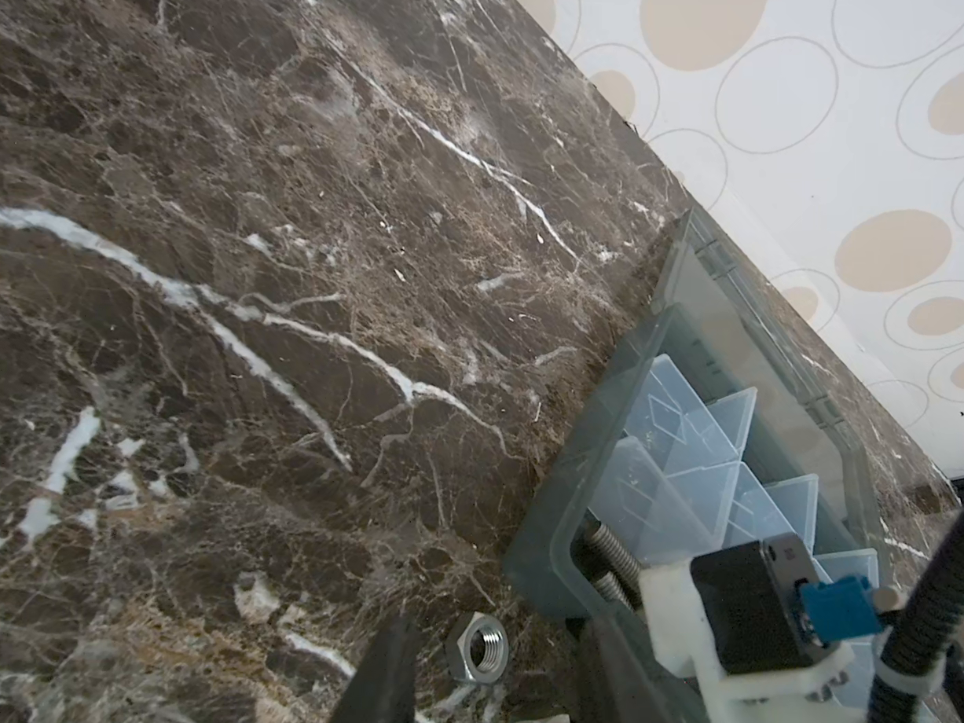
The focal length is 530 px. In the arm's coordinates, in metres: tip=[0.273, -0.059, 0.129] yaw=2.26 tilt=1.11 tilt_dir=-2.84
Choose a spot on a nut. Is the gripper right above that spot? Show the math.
Nut: at (482, 630)
Spot straight below the gripper: (267, 661)
Gap right in the image ≈ 0.086 m
Gap up in the image ≈ 0.011 m
Image right, in the arm's axes = (cos(yaw), sin(yaw)) = (cos(2.26), sin(2.26)) = (-0.636, 0.772)
Image up, in the arm's axes = (-sin(yaw), cos(yaw)) = (-0.772, -0.636)
Move = gap right * image right + gap up * image up = 0.086 * (-0.636, 0.772) + 0.011 * (-0.772, -0.636) = (-0.063, 0.059) m
Goal = tip + move = (0.273, -0.059) + (-0.063, 0.059) = (0.210, 0.000) m
Length of the move = sqrt((-0.063)^2 + 0.059^2) = 0.086 m
Lined up (within 0.02 m)? 0.086 >= 0.02, so no
